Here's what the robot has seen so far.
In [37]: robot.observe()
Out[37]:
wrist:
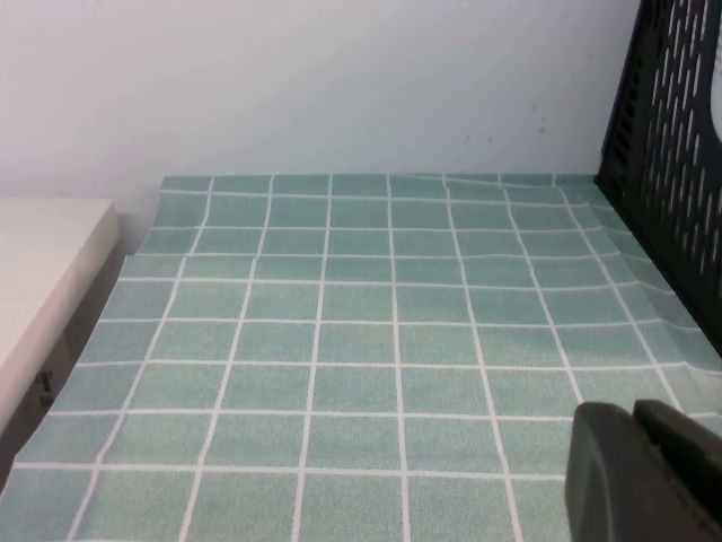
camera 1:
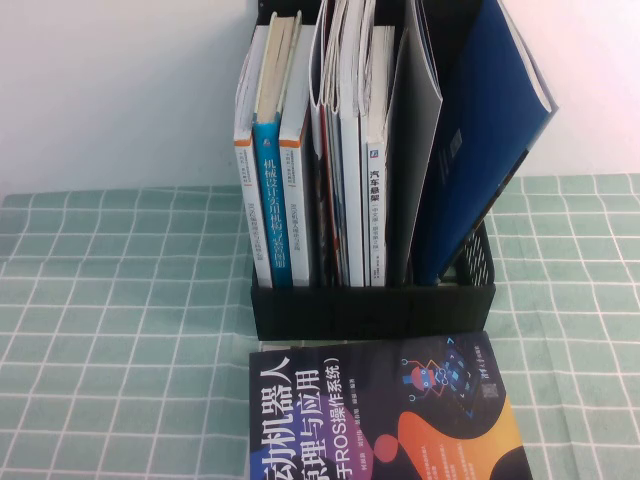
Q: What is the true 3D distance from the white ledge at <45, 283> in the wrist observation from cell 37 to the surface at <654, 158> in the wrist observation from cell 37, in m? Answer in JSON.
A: {"value_m": 0.442}
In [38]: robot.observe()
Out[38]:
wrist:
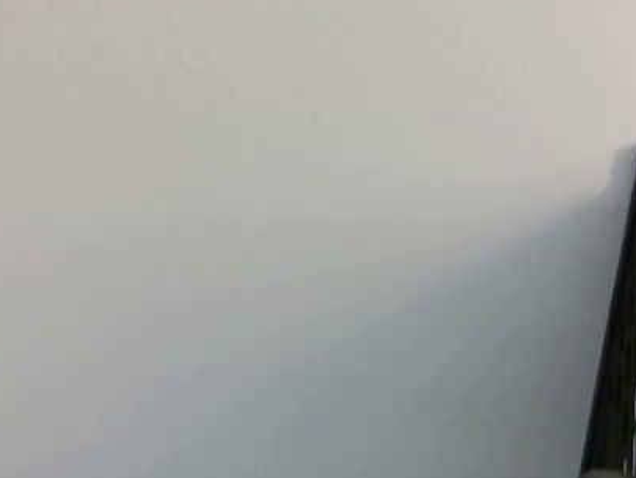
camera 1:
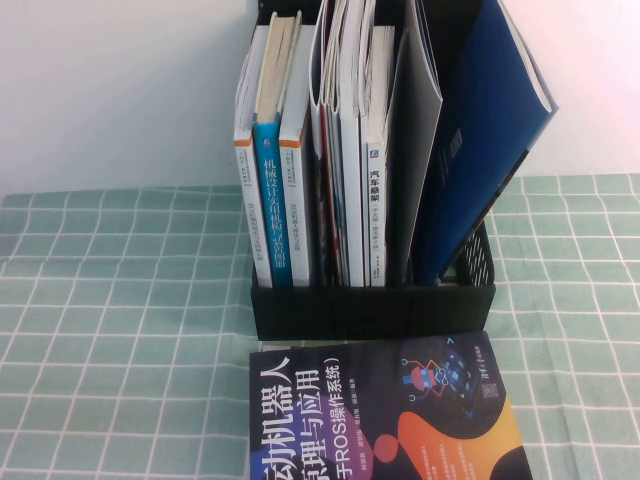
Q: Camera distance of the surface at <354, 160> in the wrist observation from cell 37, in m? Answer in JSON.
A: {"value_m": 0.604}
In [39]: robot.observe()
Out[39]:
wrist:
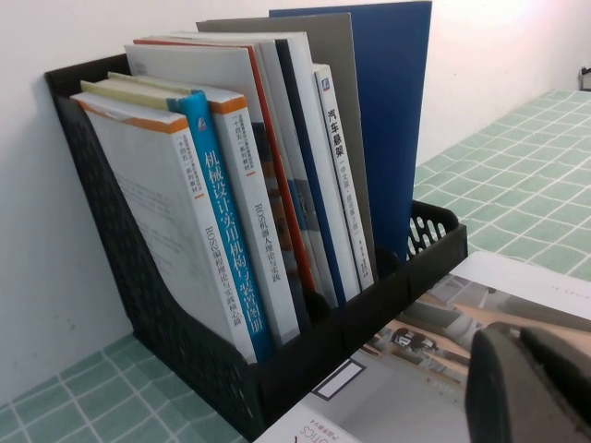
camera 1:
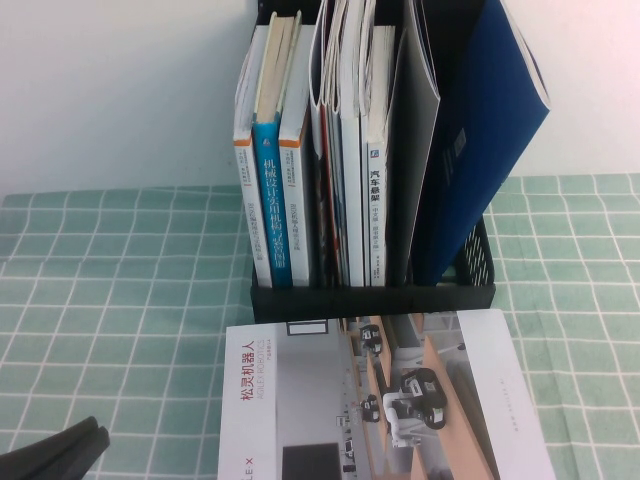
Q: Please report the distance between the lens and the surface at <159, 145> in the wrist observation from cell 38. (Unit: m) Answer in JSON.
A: {"value_m": 0.567}
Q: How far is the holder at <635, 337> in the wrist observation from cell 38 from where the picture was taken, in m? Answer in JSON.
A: {"value_m": 0.565}
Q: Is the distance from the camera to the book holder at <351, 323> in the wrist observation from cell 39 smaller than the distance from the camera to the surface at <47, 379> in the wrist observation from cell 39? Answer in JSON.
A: {"value": true}
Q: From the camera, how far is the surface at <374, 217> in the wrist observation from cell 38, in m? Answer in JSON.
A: {"value_m": 0.588}
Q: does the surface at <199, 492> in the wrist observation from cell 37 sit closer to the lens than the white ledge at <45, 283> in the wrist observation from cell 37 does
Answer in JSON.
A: {"value": true}
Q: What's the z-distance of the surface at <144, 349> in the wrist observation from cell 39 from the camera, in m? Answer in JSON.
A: {"value_m": 0.615}
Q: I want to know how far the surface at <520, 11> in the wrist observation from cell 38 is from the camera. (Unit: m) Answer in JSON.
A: {"value_m": 0.574}
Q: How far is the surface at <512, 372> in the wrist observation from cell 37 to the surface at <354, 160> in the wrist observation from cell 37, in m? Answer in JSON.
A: {"value_m": 0.275}
